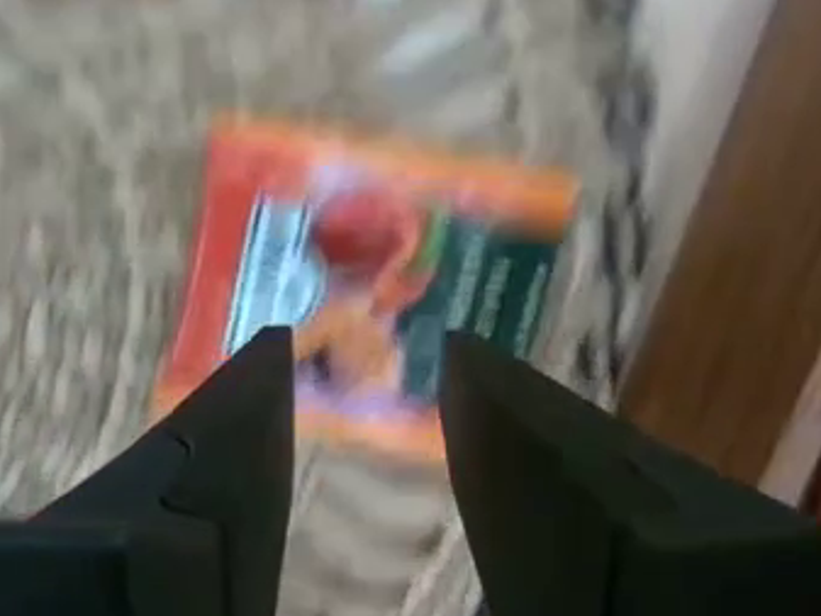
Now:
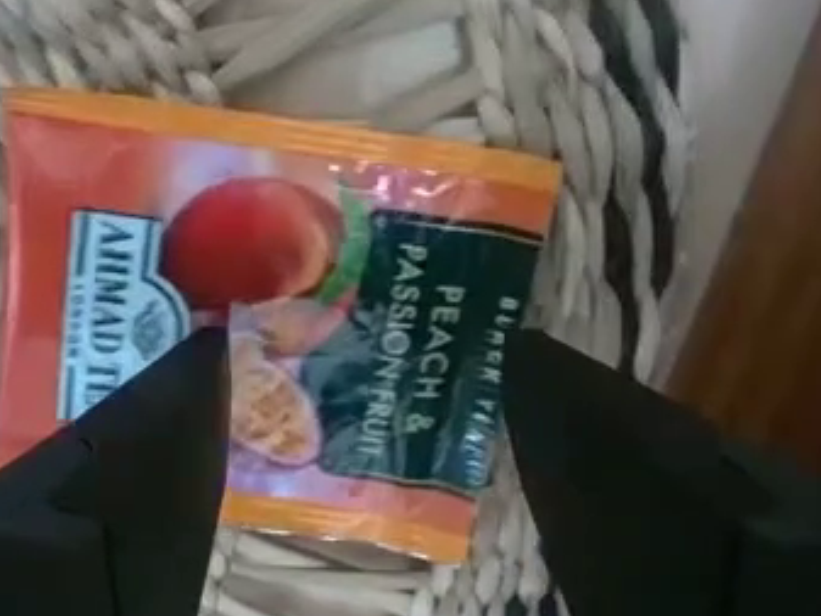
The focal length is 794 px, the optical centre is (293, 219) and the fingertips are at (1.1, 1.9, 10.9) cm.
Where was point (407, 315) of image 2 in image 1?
[470, 284]
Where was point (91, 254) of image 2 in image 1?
[258, 235]
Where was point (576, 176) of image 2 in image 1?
[585, 194]
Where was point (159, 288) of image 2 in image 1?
[303, 260]
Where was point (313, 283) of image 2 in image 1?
[407, 260]
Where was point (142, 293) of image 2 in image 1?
[291, 264]
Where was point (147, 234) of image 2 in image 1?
[300, 224]
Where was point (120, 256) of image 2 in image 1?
[280, 238]
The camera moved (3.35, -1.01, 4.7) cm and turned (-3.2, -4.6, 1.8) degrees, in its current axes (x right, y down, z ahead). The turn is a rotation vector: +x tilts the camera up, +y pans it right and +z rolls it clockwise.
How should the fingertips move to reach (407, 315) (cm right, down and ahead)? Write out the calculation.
Match in image 1: (470, 284)
Lens distortion: small
With the camera's turn undone = (470, 284) rotated by (3.2, 4.6, -1.8) degrees = (539, 234)
Disparity in x = 539 - 407 = 132 px
Pixels from centre = 539 - 293 = 246 px
Depth = (focal length * move right - pixels from centre * move ahead) / disparity = (794 * 3.35 - 246 * 4.7) / 132 = (2659.9 - 1156.2) / 132 = 1503.7 / 132 = 11.4 cm
Right of the camera = (x - centre x) * depth / focal length = (407 - 293) * 11.4 / 794 = 1.6 cm
Down from the camera = (y - centre y) * depth / focal length = (315 - 219) * 11.4 / 794 = 1.4 cm
From the fingertips = (right, down, depth) - fingertips = (1.6, 1.4, 11.4) - (1.1, 1.9, 10.9) = (0.5, -0.5, 0.5) cm
Would closing now pinch that exact spot? maybe
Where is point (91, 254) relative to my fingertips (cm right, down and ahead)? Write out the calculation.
Match in image 1: (258, 235)
Lens distortion: small
With the camera's turn undone = (258, 235) rotated by (3.2, 4.6, -1.8) degrees = (322, 191)
Disparity in x = 322 - 91 = 231 px
Pixels from centre = 322 - 293 = 29 px
Depth = (focal length * move right - pixels from centre * move ahead) / disparity = (794 * 3.35 - 29 * 4.7) / 231 = (2659.9 - 136.3) / 231 = 2523.6 / 231 = 10.9 cm
Right of the camera = (x - centre x) * depth / focal length = (91 - 293) * 10.9 / 794 = -2.8 cm
Down from the camera = (y - centre y) * depth / focal length = (254 - 219) * 10.9 / 794 = 0.5 cm
From the fingertips = (right, down, depth) - fingertips = (-2.8, 0.5, 10.9) - (1.1, 1.9, 10.9) = (-3.9, -1.4, 0.0) cm
Would closing now pinch that exact spot? maybe
